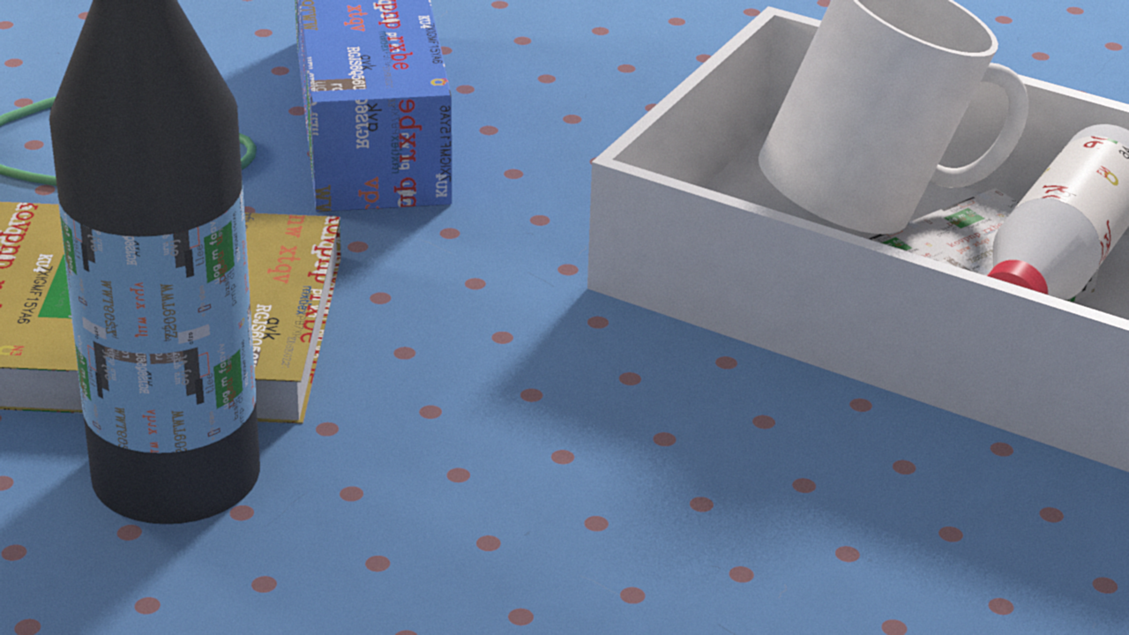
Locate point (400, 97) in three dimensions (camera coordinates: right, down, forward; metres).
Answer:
(-0.086, -0.115, 1.199)

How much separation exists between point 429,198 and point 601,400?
19.5 cm

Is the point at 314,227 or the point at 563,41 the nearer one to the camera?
the point at 314,227

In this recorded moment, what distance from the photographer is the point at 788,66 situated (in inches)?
50.47

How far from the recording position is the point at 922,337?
42.67 inches

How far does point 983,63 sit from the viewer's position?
112.4 centimetres

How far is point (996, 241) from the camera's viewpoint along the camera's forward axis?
1.115m

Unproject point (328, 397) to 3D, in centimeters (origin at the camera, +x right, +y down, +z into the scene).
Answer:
(-11.2, 3.8, 109.4)

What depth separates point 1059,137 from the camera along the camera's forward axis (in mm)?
1217

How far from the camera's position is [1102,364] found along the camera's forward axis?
3.413ft

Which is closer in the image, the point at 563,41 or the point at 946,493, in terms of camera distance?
the point at 946,493

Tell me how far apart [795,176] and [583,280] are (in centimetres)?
12.1

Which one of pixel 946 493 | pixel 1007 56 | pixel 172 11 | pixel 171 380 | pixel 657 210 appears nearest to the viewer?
pixel 172 11

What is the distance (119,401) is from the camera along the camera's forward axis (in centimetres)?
97.9

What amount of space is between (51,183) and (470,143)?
0.759ft

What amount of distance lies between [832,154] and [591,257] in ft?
0.432

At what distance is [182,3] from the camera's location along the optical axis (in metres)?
1.427

